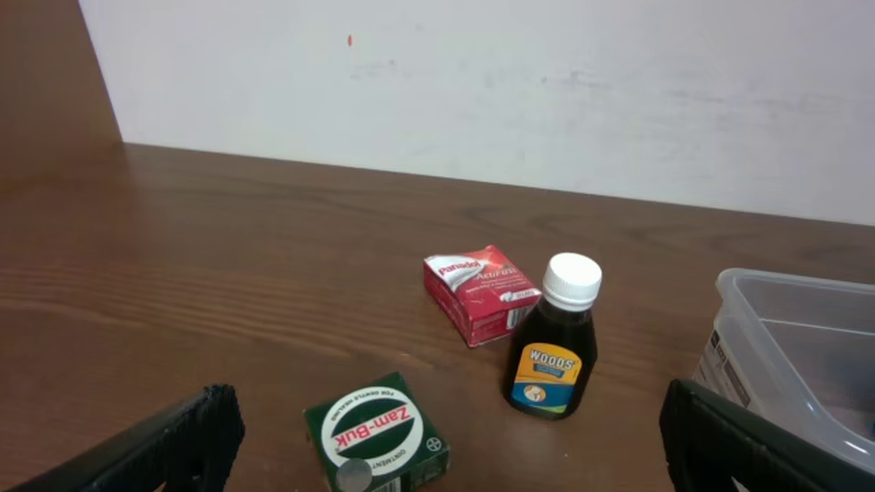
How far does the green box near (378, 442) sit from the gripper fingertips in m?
0.165 metres
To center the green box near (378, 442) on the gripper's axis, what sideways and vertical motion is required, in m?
Left: 0.034 metres and down: 0.128 metres
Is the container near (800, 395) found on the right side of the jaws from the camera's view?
Yes
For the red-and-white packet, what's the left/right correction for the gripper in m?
Right: 0.032 metres
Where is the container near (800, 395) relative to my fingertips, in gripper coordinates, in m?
Right: 0.157 metres, down: 0.070 metres and forward: 0.073 metres
